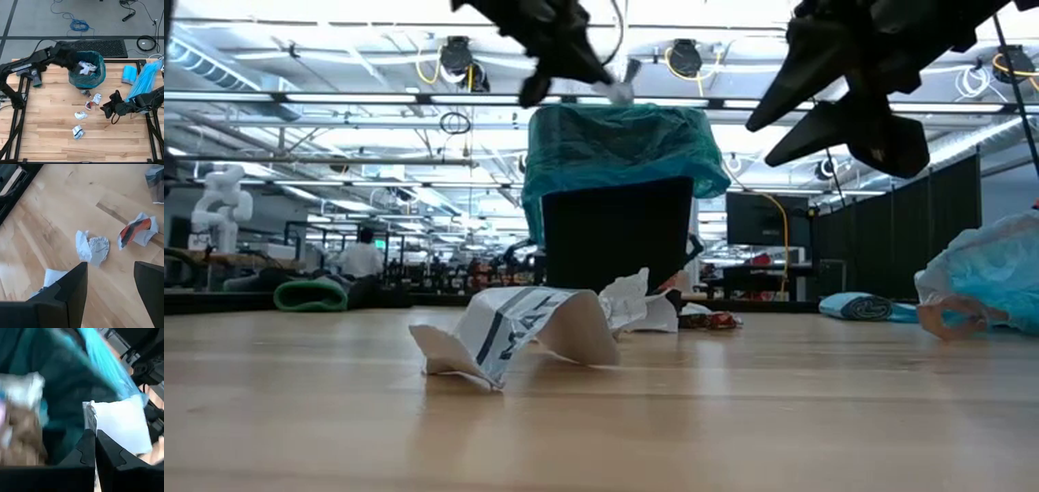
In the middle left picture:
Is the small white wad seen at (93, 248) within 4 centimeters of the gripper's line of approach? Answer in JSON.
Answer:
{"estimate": false}
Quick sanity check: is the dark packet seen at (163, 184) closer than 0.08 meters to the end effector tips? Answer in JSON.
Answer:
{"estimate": false}
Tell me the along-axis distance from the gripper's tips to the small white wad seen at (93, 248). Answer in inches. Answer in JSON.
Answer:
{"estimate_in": 5.9}
